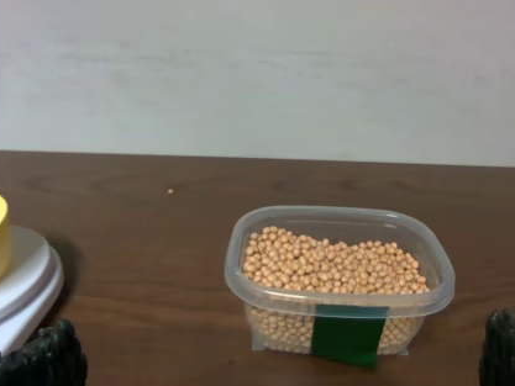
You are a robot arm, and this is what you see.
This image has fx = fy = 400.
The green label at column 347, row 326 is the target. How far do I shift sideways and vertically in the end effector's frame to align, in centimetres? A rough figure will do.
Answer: right by 5 centimetres, down by 10 centimetres
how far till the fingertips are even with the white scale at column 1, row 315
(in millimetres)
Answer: 159 millimetres
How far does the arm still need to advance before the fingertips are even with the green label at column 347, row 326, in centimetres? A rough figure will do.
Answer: 14 centimetres
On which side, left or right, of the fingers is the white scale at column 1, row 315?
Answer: left
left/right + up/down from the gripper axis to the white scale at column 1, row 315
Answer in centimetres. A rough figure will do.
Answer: left by 20 centimetres, down by 11 centimetres
